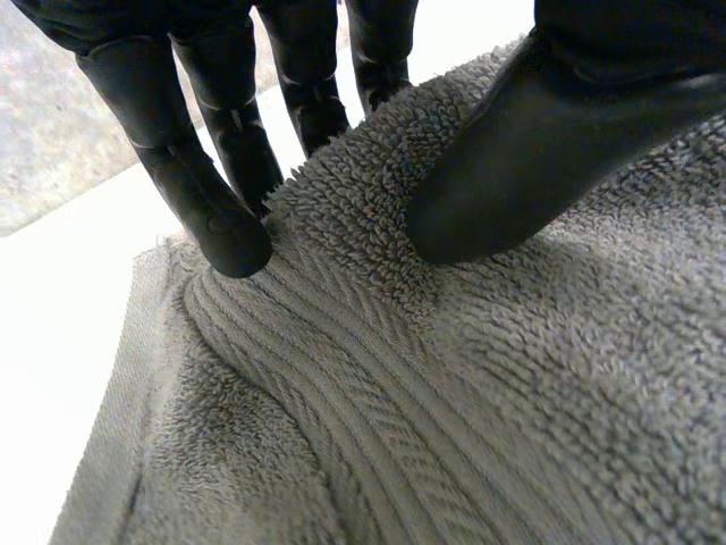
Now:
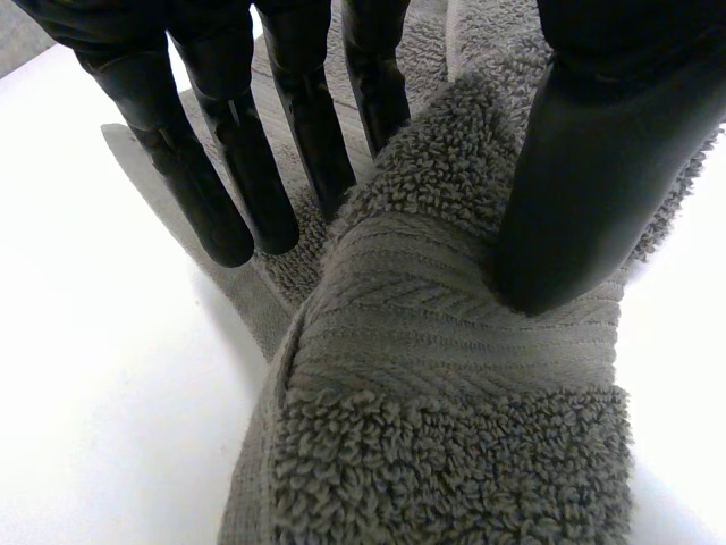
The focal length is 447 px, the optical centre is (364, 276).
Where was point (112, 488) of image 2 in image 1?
out of view
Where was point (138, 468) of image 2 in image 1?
out of view
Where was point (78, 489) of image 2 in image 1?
out of view
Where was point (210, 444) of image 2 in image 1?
out of view
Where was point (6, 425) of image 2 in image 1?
out of view
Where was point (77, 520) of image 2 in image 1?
out of view
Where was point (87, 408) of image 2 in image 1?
out of view
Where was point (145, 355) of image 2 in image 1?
out of view
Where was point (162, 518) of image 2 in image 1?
out of view
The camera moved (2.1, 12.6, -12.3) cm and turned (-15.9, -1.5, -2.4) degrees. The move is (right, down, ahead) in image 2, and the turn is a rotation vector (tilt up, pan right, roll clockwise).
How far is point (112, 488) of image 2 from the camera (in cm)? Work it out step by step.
Same point in image 1: out of view, so can't triangulate
Depth by eye ~ 21.2 cm
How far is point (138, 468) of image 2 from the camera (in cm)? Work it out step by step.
Same point in image 1: out of view, so can't triangulate
Depth by eye ~ 21.6 cm
